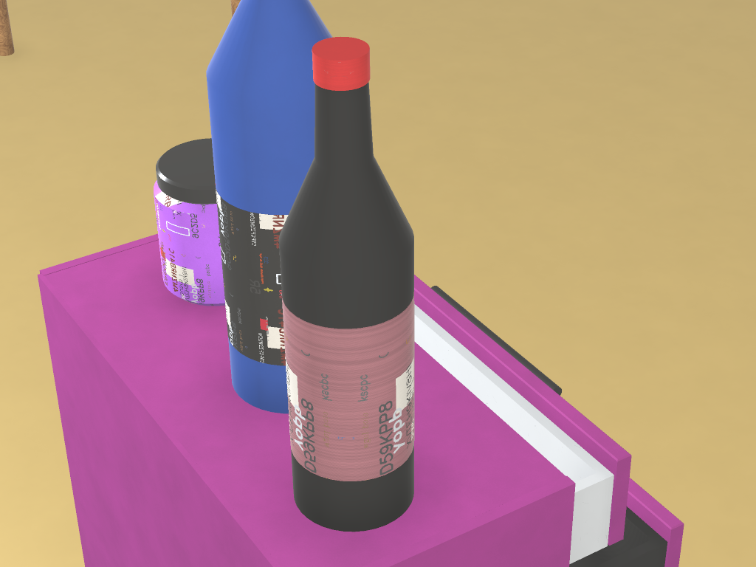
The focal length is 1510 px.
- the spot at (x=110, y=550) vs the spot at (x=325, y=209) closest: the spot at (x=325, y=209)
- the spot at (x=692, y=334) depth value: 5.6ft
- the spot at (x=170, y=359) observed depth: 3.5ft
- camera range gap the spot at (x=731, y=207) over the spot at (x=82, y=530): 2.1ft
- the bottle located at (x=348, y=313) distance from lens: 2.7ft
- depth at the spot at (x=90, y=556): 4.3ft
- d(the bottle located at (x=348, y=313), the spot at (x=82, y=530)): 1.8ft
